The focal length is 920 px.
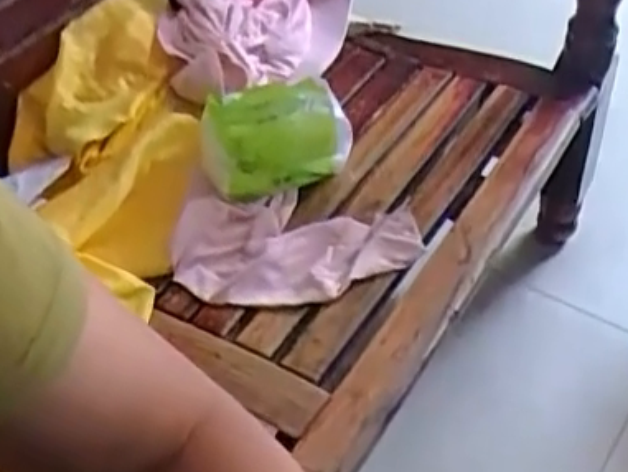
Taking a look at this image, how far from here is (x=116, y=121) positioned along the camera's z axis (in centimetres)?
91.2

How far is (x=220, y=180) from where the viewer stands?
86.2cm

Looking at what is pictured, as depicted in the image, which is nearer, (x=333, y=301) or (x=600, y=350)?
(x=333, y=301)

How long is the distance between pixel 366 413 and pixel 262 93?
334mm

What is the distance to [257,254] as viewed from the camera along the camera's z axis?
0.835 meters

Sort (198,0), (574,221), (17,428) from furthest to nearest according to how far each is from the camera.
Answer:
(574,221), (198,0), (17,428)

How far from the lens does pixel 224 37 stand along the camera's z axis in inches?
42.27

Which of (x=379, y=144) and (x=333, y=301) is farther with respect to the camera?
(x=379, y=144)

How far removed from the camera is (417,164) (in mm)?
940

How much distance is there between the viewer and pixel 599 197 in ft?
4.021

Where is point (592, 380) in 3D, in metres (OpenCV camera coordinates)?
(0.352, 0.183, 1.154)

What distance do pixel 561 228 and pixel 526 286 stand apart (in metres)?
0.107

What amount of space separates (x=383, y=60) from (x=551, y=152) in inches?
9.85

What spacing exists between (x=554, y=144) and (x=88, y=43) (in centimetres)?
49.9

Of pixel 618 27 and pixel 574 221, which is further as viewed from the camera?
pixel 574 221

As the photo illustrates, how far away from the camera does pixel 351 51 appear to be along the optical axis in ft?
3.624

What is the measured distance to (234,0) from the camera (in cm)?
111.2

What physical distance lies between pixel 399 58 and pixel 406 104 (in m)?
0.101

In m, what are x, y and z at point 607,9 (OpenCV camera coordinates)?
(0.323, -0.250, 0.996)

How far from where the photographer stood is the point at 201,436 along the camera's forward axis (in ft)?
1.108

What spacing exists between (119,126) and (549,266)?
0.617 meters

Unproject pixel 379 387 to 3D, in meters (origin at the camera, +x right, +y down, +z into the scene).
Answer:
(0.052, 0.118, 0.725)

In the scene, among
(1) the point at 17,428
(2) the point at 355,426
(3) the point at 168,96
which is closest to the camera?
(1) the point at 17,428
